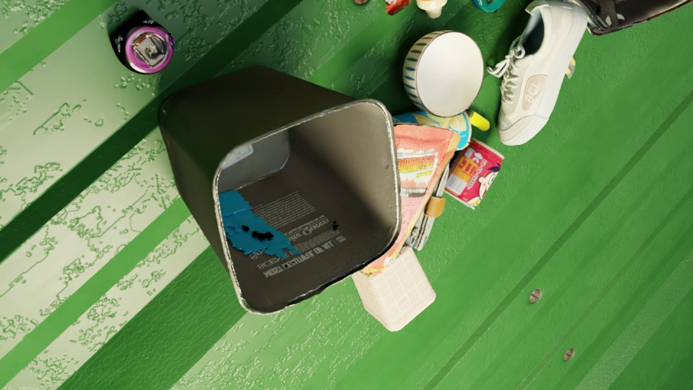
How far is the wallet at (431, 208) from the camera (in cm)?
101.6
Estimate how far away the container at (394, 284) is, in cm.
103.2
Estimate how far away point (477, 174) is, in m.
1.042
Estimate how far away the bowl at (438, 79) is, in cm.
95.5
